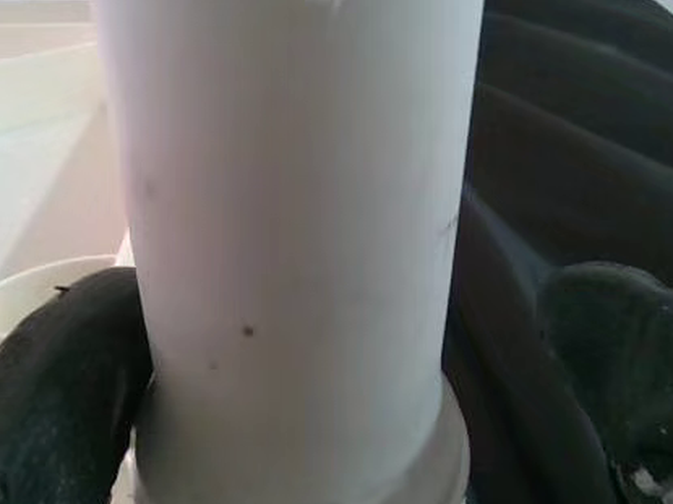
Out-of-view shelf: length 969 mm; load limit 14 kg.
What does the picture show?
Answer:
A close-up of a smooth, whitish cylindrical object with a few dark specks, between dark rounded gripper tips, with dark folded material behind it on the right.
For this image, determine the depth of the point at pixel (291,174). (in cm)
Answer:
5.7
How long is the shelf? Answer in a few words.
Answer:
969 mm
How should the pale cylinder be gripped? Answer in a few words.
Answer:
Firmly, from both sides.
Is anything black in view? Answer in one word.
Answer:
Yes
